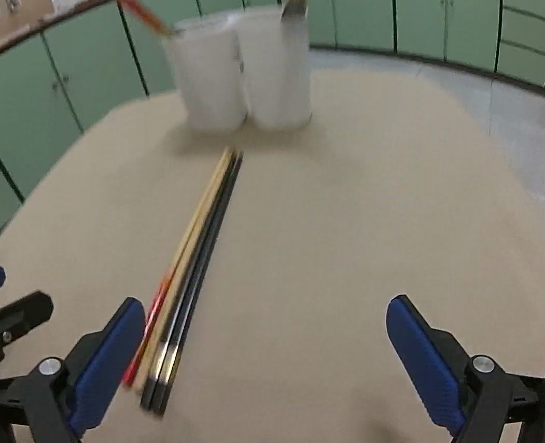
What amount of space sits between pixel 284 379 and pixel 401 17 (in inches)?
87.79

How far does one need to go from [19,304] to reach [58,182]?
270mm

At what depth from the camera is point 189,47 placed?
0.259 m

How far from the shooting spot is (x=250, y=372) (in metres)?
0.155

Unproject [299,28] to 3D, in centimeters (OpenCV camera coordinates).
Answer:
(2.5, -17.0, 24.4)

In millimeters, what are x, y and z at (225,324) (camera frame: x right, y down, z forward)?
(-27, 60, 177)

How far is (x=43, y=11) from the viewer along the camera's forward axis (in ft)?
3.244

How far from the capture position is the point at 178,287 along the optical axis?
7.74 inches

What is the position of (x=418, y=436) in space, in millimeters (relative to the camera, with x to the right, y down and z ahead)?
(70, 103, 115)

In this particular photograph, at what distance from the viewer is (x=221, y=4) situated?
5.352 feet

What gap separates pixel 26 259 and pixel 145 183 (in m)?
0.147

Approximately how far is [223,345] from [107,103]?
1558 millimetres

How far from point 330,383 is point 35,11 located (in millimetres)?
1791

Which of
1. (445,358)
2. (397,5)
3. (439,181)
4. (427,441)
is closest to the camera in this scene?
(445,358)

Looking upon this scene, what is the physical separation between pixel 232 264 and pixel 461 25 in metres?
2.115

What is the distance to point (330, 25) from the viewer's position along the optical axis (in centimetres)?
199.5

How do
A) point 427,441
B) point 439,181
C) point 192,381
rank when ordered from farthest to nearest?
point 439,181
point 192,381
point 427,441

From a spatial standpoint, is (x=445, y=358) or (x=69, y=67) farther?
(x=69, y=67)

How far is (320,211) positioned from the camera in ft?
0.761

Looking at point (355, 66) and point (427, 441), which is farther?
point (355, 66)

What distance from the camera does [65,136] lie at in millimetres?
1225

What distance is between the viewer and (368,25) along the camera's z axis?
1828 mm

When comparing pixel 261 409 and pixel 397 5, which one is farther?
pixel 397 5
